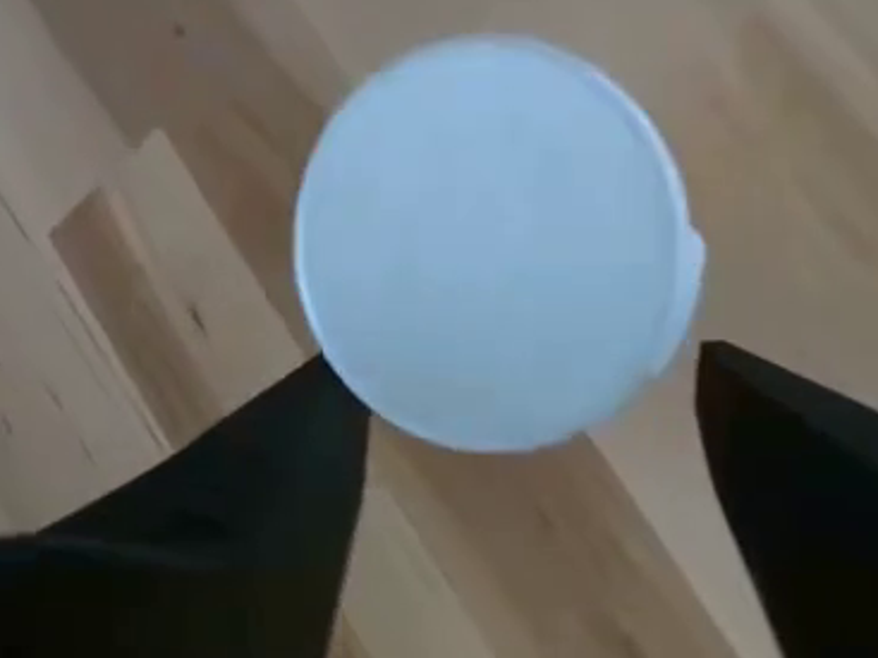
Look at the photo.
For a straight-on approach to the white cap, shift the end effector 0.7 cm to the left and 2.6 cm up.
